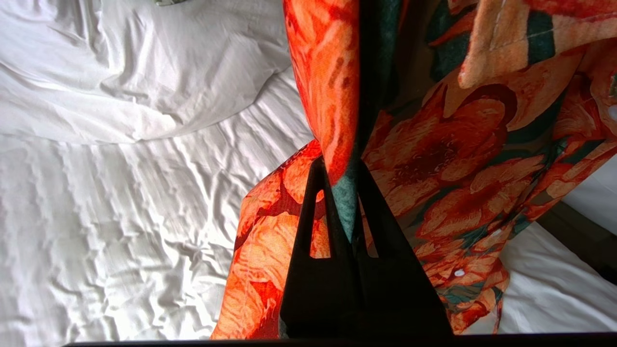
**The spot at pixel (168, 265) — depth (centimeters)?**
60.3 cm

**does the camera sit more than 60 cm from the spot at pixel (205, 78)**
Yes

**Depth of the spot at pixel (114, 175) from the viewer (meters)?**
0.733 m

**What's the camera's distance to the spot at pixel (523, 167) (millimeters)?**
197 mm

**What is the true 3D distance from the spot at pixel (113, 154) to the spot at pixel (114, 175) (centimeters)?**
7.0 cm

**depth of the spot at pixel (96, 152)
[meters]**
0.773 m

